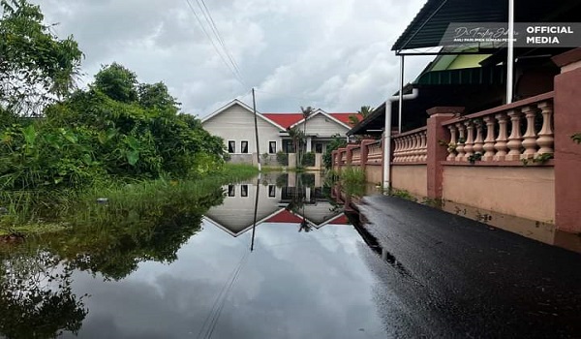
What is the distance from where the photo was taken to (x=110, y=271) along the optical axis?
13.0 ft

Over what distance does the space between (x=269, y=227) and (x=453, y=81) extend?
7.74m

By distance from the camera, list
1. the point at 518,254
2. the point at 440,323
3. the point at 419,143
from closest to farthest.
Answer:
the point at 440,323
the point at 518,254
the point at 419,143

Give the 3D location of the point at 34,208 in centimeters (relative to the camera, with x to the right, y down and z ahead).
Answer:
(-443, 68, 707)

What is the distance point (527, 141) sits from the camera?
5.61 m

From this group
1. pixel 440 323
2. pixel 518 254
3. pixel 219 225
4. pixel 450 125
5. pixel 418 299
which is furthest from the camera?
pixel 450 125

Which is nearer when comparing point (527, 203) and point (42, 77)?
point (527, 203)

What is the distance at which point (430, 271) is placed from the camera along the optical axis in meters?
3.58

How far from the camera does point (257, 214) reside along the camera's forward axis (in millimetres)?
8391

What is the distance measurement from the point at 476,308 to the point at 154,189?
9.28 metres

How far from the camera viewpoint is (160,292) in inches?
134

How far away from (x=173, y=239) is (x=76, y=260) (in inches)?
55.4

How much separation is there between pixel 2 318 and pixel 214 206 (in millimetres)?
6558

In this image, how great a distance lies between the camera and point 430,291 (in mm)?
3100

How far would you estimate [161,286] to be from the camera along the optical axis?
3.58 meters

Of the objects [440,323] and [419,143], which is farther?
[419,143]

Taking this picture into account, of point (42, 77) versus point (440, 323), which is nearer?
point (440, 323)

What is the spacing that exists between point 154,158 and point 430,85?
8.48 m

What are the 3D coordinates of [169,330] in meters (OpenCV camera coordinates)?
(-0.78, 1.05, 2.65)

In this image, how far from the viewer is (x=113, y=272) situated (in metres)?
3.94

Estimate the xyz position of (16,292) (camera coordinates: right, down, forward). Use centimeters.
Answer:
(-218, 98, 326)

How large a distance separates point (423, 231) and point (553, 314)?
2.78m

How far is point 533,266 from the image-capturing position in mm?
3551
